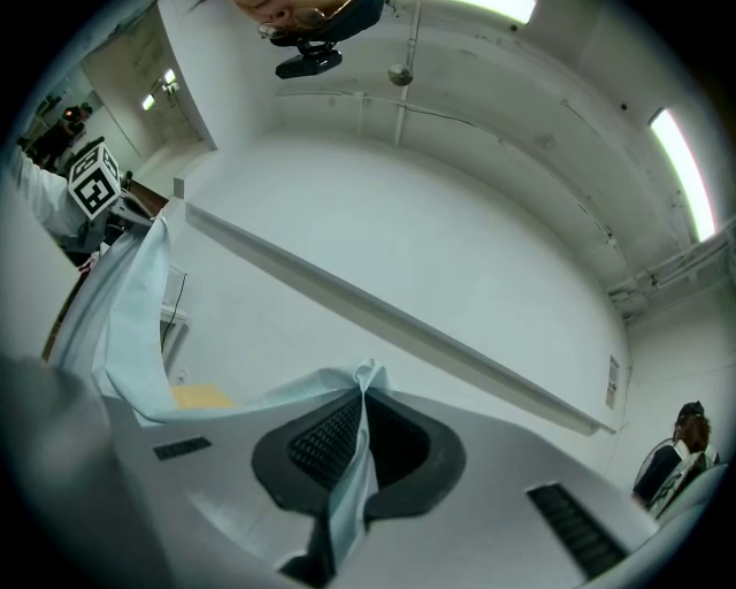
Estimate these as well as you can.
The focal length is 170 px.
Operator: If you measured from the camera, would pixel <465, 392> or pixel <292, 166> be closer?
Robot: pixel <465, 392>
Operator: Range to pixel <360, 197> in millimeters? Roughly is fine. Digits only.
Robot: 1110
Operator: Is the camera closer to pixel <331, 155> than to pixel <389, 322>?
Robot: nope
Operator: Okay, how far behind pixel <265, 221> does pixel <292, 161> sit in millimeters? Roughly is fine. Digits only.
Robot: 242
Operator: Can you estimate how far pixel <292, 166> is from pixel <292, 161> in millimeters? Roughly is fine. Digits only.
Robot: 90
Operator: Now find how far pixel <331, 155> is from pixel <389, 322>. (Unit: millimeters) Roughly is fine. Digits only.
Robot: 1534
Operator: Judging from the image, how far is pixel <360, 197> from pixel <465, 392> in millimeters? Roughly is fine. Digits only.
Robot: 1428
